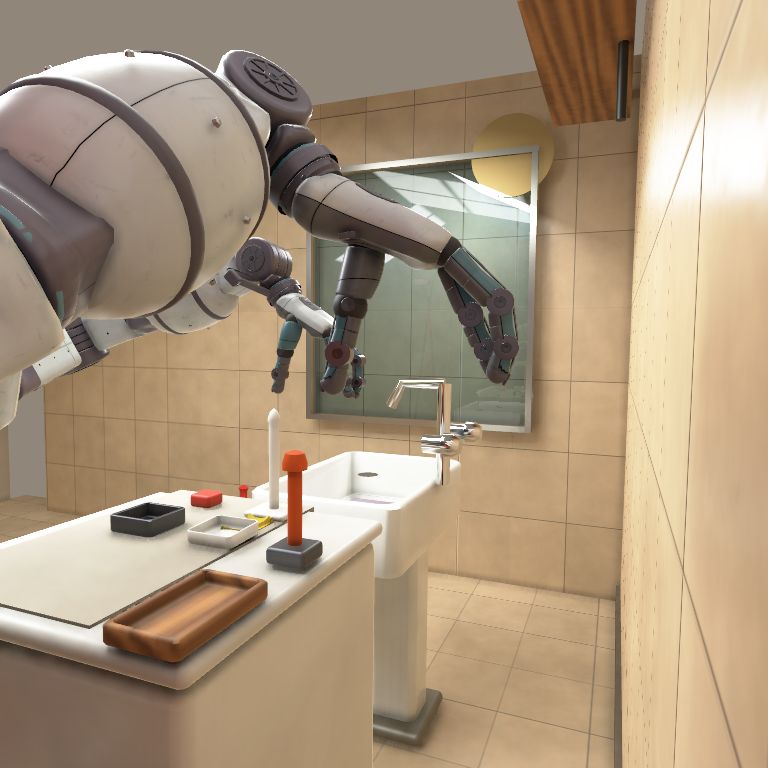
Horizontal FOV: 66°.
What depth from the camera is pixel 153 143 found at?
0.975ft

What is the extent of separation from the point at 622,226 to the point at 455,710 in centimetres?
220.5

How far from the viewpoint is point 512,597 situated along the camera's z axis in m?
2.93

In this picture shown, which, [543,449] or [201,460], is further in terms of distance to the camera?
[201,460]

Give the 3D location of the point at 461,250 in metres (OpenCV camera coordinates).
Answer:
(0.062, -0.106, 0.469)

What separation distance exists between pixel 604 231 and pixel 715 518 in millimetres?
2757

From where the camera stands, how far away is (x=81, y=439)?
4.16m

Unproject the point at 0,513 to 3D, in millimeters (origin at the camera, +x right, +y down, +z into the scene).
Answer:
(-2768, 935, 4247)

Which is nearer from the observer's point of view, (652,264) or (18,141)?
(18,141)

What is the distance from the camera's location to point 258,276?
104.2 centimetres

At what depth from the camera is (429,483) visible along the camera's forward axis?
184.6cm

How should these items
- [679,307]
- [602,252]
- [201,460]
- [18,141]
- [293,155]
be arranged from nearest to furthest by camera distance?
[18,141], [293,155], [679,307], [602,252], [201,460]

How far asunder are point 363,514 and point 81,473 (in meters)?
3.34

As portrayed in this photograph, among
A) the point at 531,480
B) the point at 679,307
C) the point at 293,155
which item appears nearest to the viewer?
the point at 293,155

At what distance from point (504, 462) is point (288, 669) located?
7.451 ft

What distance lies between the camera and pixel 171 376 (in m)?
3.83

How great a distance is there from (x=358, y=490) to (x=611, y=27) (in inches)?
69.91

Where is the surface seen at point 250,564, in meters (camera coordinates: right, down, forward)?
(-0.229, 0.310, 1.010)

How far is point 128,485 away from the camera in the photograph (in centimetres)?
402.5

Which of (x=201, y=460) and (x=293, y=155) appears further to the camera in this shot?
(x=201, y=460)

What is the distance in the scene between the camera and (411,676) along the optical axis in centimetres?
188.7

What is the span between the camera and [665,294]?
0.75 metres

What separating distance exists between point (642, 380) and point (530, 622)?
1735 mm
